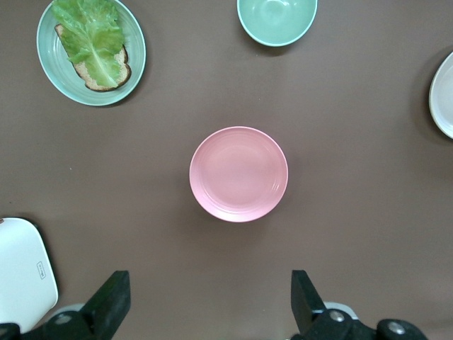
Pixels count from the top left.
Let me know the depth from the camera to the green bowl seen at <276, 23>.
49.8 cm.
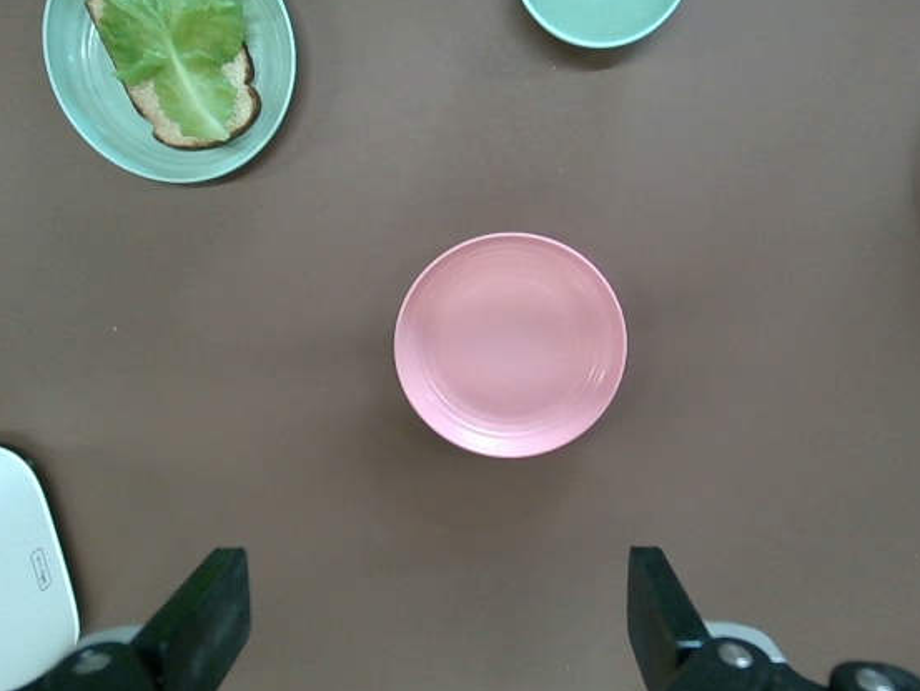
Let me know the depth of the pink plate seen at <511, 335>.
56.8 cm.
